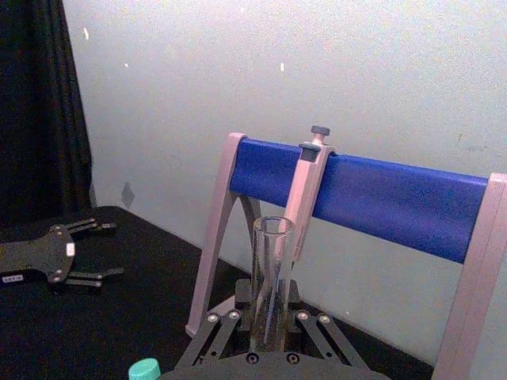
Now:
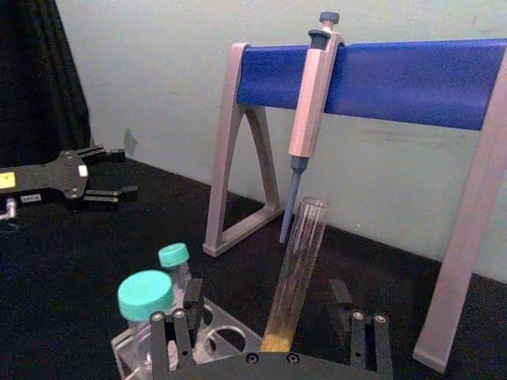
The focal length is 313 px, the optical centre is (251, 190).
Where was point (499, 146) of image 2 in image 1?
[481, 285]
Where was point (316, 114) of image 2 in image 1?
[303, 220]
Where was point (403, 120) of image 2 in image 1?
[388, 239]
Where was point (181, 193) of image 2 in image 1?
[171, 257]
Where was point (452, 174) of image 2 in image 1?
[442, 278]
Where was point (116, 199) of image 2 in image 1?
[99, 284]
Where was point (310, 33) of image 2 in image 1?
[301, 146]
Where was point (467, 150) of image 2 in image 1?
hidden
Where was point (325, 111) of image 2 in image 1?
[313, 215]
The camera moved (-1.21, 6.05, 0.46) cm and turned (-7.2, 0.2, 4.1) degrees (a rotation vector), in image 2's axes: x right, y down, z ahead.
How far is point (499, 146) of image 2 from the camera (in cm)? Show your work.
Match in image 1: (481, 285)
Lens distortion: small
With the camera's turn undone = (481, 285) rotated by (7.2, -0.2, -4.1) degrees = (478, 227)
Shift in y = 227 − 146 = 81 px
Pixels from centre = 227 − 190 = 37 px
Depth = (focal length × move down − pixels from centre × move ahead) ÷ shift = (313 × 6.05 − 37 × 0.46) ÷ 81 = (1893.65 − 17.02) ÷ 81 = 1876.63 ÷ 81 = 23.2 cm
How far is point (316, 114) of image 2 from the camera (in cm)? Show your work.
Match in image 1: (303, 220)
Lens distortion: small
With the camera's turn undone = (303, 220) rotated by (7.2, -0.2, -4.1) degrees = (302, 177)
Shift in y = 177 − 114 = 63 px
Pixels from centre = 177 − 190 = -13 px
Depth = (focal length × move down − pixels from centre × move ahead) ÷ shift = (313 × 6.05 − (-13) × 0.46) ÷ 63 = (1893.65 − (-5.98)) ÷ 63 = 1899.63 ÷ 63 = 30.2 cm
